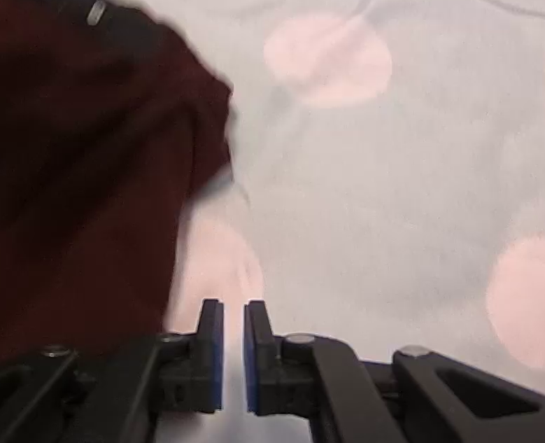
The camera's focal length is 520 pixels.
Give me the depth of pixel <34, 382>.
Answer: It's about 7.3 cm away.
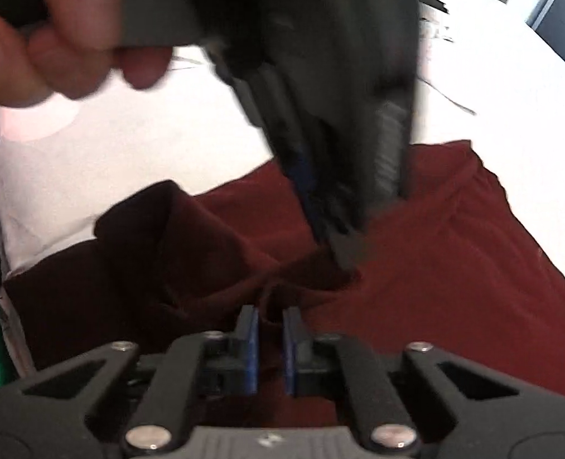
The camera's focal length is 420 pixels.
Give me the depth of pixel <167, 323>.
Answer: It's about 18.5 cm away.
